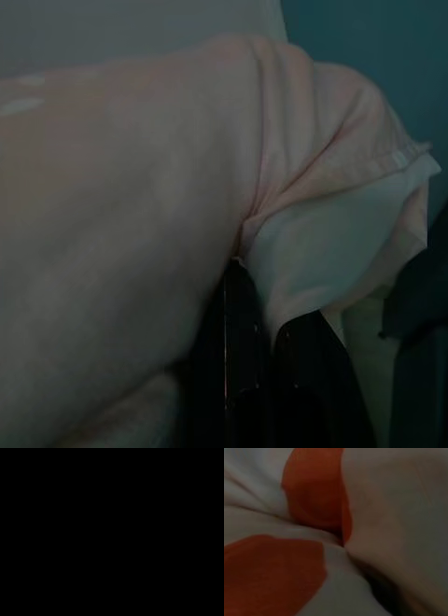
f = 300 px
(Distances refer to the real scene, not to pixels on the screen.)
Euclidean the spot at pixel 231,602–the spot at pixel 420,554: 46 millimeters
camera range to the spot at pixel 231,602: 67 millimeters
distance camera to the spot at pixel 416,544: 71 millimeters
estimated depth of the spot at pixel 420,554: 71 millimeters
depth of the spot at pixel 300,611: 69 millimeters
